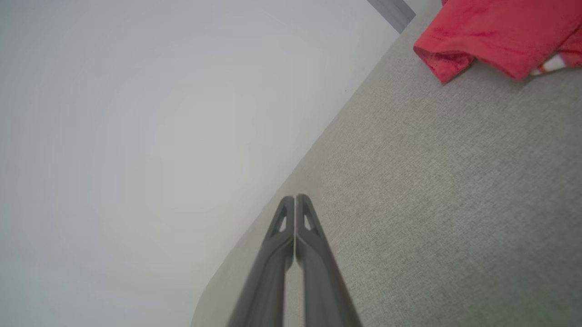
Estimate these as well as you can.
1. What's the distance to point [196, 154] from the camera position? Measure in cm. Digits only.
55.6
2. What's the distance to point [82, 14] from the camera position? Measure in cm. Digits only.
39.9
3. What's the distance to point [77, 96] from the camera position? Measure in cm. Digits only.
45.7
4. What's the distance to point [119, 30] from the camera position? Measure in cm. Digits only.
42.1
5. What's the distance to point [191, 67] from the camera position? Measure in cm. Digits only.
48.2
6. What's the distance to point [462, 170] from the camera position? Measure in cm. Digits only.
16.5
